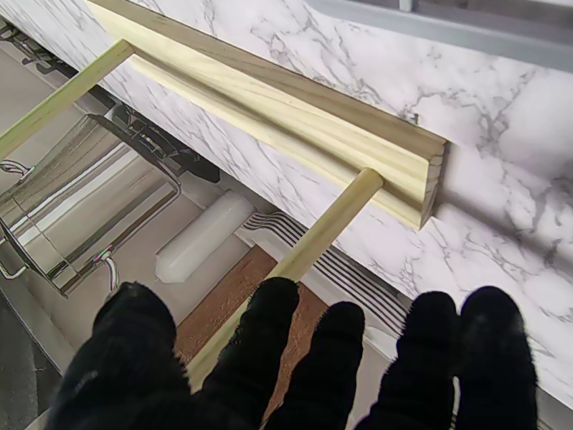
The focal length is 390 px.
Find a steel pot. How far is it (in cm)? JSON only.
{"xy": [80, 202], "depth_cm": 63.4}
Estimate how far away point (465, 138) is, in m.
0.180
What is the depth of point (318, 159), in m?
0.268
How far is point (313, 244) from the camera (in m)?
0.227
